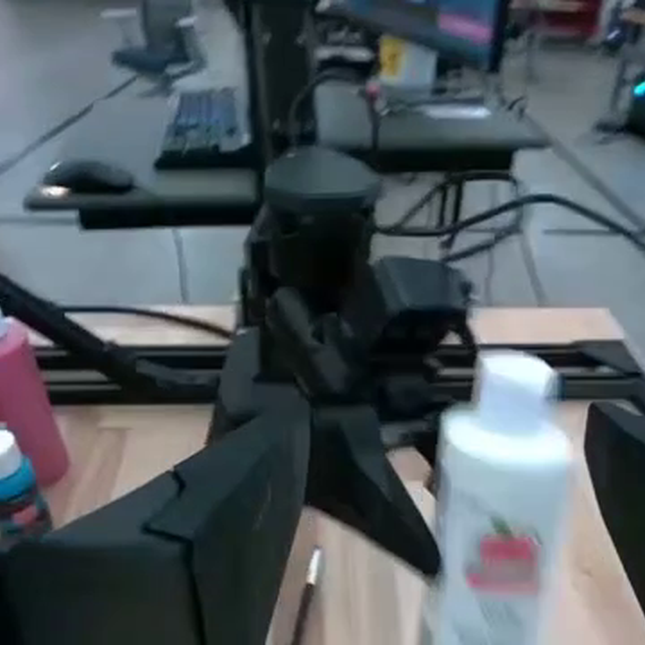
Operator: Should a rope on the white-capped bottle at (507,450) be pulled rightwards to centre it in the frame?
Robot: no
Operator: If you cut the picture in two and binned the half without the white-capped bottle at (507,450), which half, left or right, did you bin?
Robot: left
